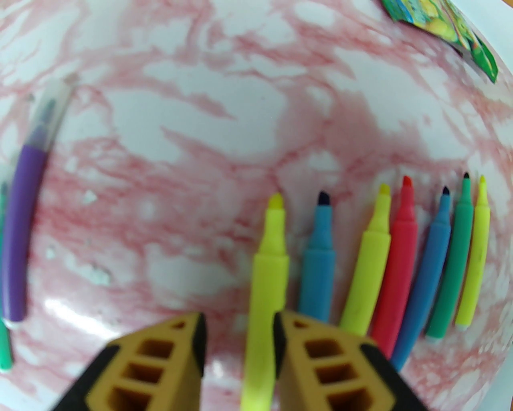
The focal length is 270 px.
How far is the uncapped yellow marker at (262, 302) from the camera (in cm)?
11.2
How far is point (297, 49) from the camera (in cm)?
13.1
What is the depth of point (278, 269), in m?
0.105
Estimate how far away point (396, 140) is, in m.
0.135
